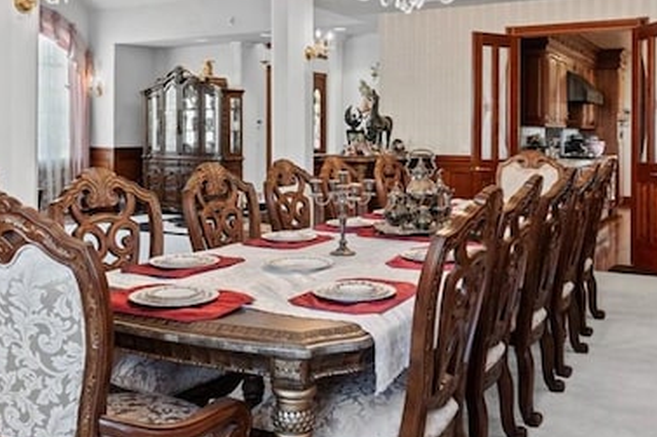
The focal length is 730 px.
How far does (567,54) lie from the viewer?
9.60 meters

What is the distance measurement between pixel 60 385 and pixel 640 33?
20.0 feet

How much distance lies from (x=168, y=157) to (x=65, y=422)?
30.8 ft

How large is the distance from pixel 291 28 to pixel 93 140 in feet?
18.6

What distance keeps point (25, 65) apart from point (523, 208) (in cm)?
287

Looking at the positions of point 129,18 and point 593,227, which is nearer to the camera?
point 593,227

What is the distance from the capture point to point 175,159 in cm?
1056

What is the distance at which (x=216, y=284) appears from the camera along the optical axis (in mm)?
2314

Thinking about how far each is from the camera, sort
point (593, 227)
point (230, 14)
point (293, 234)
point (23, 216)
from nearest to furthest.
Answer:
point (23, 216), point (293, 234), point (593, 227), point (230, 14)

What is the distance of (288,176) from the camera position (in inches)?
151

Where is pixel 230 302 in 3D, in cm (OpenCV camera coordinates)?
(-27, 23, 206)

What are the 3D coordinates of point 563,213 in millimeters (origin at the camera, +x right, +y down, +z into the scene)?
(995, -24, 3054)

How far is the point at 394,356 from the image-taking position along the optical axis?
1.90 metres

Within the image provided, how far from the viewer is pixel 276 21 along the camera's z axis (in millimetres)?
6340

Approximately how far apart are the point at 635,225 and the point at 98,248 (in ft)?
17.1

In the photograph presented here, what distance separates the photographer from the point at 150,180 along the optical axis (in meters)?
10.9

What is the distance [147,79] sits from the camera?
36.9 feet

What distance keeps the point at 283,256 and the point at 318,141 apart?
8.94m

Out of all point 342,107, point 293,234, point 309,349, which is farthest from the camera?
point 342,107

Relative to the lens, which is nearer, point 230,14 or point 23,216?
point 23,216

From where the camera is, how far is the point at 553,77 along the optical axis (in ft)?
29.3

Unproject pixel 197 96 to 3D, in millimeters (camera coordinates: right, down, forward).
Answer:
(-1858, -1741, 10257)

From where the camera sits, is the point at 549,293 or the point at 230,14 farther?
the point at 230,14
